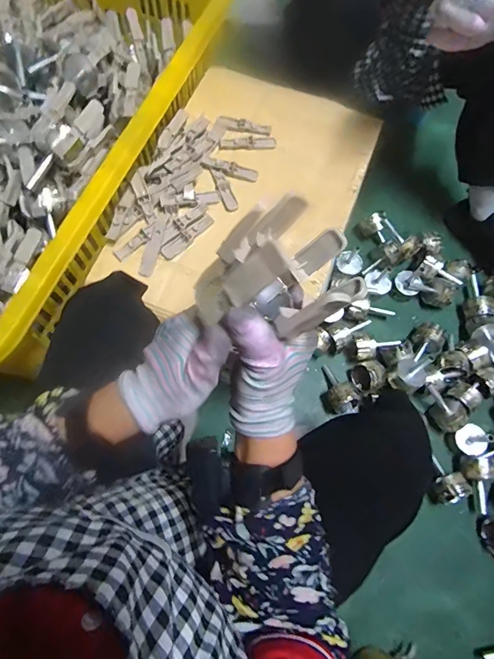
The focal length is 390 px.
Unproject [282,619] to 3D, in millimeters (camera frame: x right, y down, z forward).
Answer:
(28, 228, 303)

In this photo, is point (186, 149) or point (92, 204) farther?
point (186, 149)

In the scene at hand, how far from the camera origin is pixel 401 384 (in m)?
0.760

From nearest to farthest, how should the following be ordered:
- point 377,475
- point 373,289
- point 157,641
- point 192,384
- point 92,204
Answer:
point 157,641
point 192,384
point 377,475
point 92,204
point 373,289

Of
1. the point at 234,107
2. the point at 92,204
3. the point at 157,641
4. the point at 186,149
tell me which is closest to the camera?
the point at 157,641

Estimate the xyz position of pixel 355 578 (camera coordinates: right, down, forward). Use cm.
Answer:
(12.1, 27.7, 42.9)

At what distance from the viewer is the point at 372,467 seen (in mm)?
445

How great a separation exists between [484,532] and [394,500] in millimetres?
477

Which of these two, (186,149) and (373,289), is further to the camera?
(373,289)

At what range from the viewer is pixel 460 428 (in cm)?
78.6

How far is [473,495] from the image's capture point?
0.759 m

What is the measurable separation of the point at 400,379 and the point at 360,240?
1.245 feet

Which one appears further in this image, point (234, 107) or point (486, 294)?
point (486, 294)

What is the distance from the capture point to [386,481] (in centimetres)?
43.5

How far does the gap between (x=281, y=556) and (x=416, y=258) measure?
30.88 inches

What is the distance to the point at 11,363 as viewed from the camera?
564 mm

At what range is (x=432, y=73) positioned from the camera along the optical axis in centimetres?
79.5

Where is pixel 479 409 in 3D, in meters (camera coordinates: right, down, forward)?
(0.496, 0.170, 0.820)

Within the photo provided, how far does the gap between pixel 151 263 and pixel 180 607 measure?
1.513ft

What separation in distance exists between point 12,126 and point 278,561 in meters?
0.705

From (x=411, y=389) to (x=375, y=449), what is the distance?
34.7 cm

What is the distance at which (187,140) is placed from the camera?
2.109 feet

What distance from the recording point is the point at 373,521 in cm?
43.2
